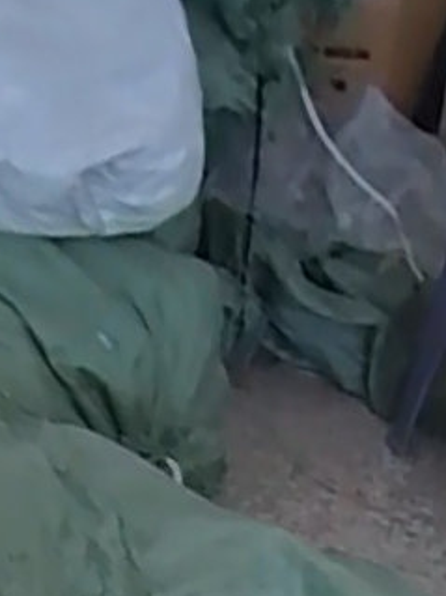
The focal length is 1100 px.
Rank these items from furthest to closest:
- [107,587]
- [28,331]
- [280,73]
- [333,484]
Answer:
[280,73] → [333,484] → [28,331] → [107,587]

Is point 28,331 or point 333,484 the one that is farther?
point 333,484

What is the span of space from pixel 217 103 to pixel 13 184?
0.594m

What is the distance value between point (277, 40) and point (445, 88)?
0.424 metres

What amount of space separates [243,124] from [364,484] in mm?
554

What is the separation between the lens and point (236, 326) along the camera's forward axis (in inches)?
64.01

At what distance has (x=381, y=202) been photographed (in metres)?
1.626

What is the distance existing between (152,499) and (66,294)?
17.05 inches

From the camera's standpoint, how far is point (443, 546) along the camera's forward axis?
4.395 ft

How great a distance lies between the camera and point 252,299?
1595mm

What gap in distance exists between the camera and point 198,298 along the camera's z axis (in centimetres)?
123.1

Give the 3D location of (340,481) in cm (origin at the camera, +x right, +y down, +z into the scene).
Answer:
(15.5, 24.1, 144.5)

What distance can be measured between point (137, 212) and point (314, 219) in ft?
1.802

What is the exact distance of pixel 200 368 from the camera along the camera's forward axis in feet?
3.916

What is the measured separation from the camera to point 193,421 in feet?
3.787

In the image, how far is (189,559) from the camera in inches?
27.57

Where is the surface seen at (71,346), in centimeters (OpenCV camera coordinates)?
(-15.0, 4.8, 108.6)

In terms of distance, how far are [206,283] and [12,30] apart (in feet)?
1.112

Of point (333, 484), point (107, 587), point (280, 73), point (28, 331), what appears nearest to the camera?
point (107, 587)

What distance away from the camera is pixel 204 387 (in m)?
1.190

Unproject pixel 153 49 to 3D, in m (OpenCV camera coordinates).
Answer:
(-0.074, -0.256, 1.189)

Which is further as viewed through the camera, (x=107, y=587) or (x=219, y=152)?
(x=219, y=152)

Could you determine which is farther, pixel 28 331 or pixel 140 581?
pixel 28 331
